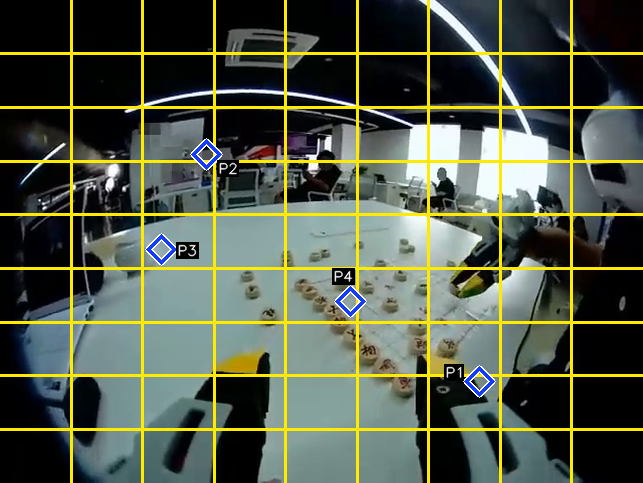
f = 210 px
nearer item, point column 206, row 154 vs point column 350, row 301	Point column 350, row 301.
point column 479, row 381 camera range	7.2 inches.
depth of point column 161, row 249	18.5 inches.
